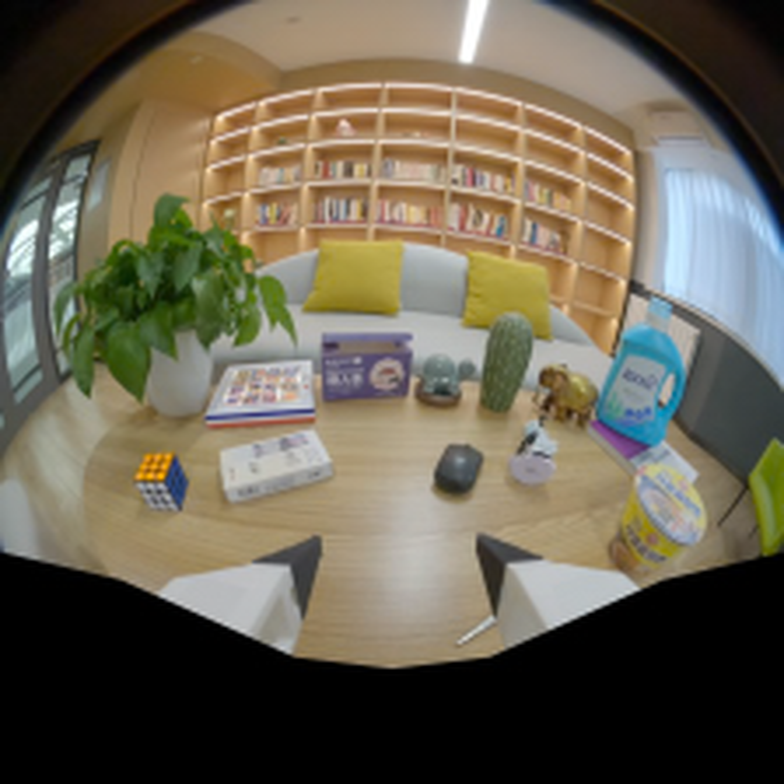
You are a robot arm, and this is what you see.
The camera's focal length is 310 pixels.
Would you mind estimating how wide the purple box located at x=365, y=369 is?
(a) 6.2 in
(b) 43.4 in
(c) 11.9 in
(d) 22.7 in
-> a
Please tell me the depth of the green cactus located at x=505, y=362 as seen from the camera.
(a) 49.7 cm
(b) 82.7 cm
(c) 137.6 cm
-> a
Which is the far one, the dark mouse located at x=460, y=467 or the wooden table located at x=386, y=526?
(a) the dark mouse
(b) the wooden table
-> a
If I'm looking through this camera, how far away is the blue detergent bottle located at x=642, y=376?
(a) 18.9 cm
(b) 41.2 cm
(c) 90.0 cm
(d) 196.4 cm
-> b
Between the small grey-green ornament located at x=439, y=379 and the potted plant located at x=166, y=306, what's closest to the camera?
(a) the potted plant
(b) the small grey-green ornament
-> a
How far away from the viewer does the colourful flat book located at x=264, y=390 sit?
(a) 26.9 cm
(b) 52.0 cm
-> b
